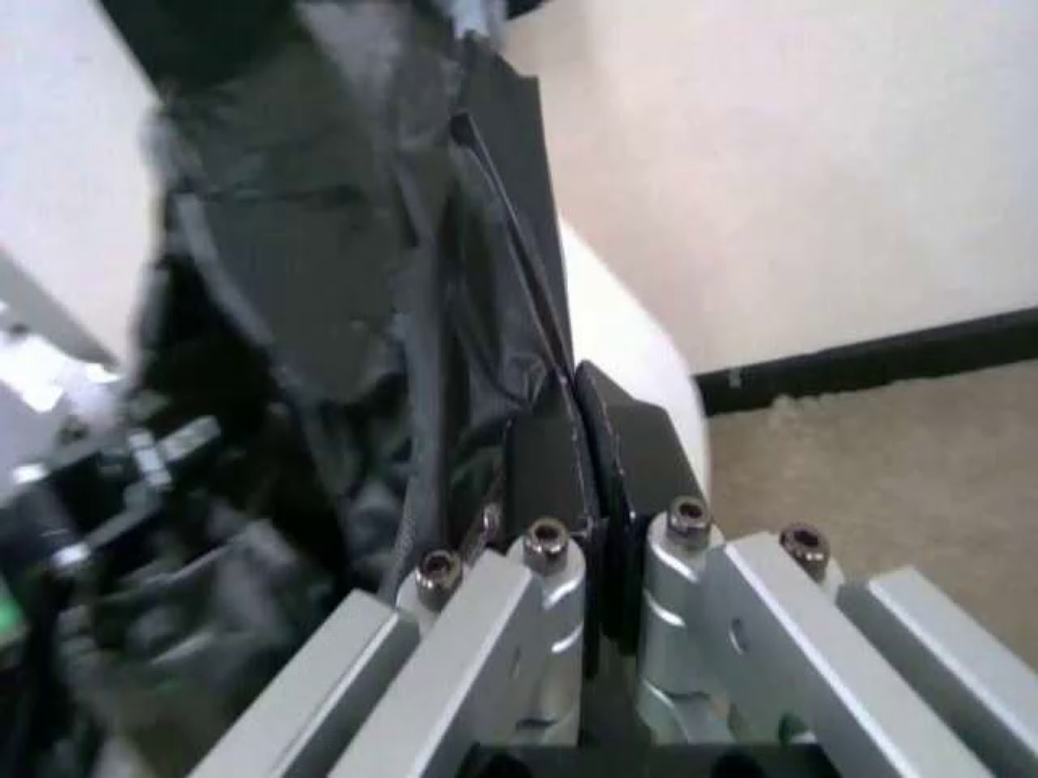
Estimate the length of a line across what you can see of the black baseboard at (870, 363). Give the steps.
Actual size ≈ 4.6 cm
Edge pixels: (866, 342), (875, 385)
Apparent size = √((875 − 866)² + (385 − 342)²) = 44 px
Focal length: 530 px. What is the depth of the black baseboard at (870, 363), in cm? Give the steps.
Distance = focal length × actual size ÷ apparent size = 530 × 4.6 ÷ 44 = 55.4 cm
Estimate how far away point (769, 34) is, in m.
0.36
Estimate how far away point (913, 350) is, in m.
0.52
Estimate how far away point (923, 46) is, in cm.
35.3
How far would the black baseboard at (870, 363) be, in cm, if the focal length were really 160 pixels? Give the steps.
Distance = focal length × actual size ÷ apparent size = 160 × 4.6 ÷ 44 = 16.7 cm
